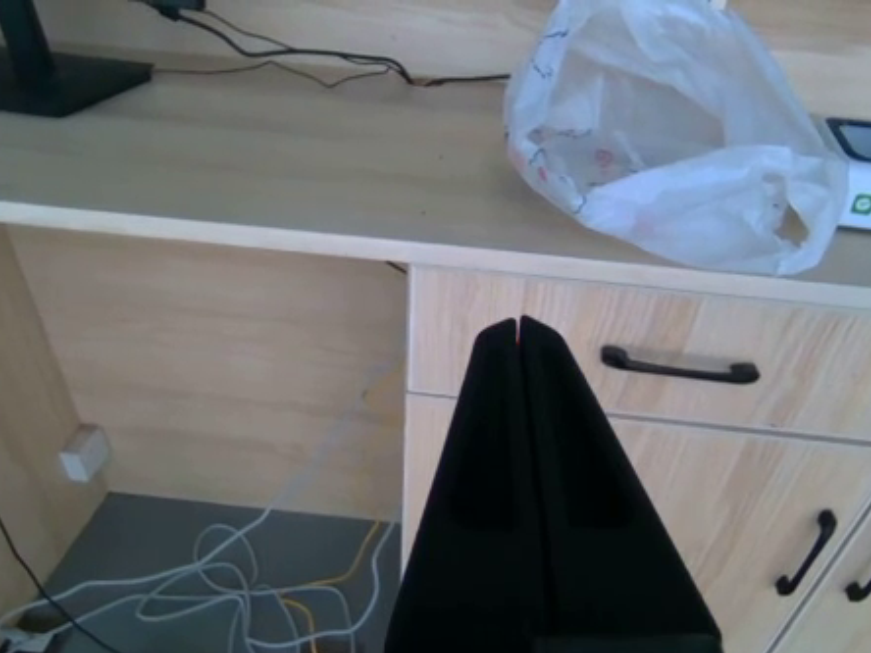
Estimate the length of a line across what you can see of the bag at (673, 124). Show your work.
Physical span ≈ 27.7 cm
Edges: (523, 64), (844, 193)
Span in pixels = sqrt((844 - 523)^2 + (193 - 64)^2) = 346 px
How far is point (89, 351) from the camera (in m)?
1.251
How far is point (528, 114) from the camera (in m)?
0.517
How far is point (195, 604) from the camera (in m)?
1.318
